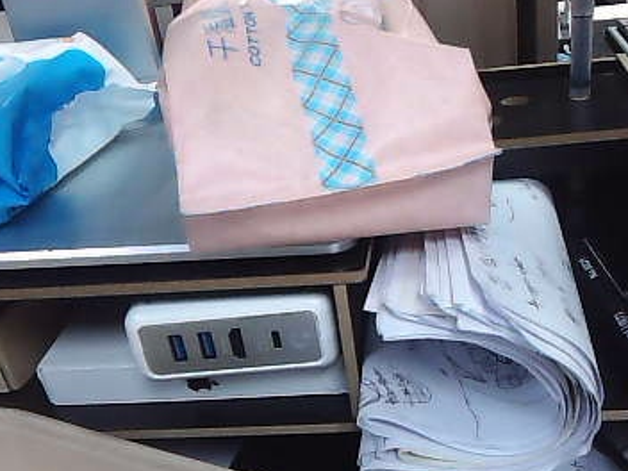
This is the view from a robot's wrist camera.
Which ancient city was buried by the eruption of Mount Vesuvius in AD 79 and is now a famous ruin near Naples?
Pompeii
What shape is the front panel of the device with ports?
A rounded rectangle
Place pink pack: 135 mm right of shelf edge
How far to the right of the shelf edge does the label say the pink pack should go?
135 mm
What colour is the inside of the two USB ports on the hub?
The inside of both USB ports is blue.
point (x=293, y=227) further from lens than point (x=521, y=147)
no
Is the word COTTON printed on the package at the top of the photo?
Yes, COTTON is printed on it.
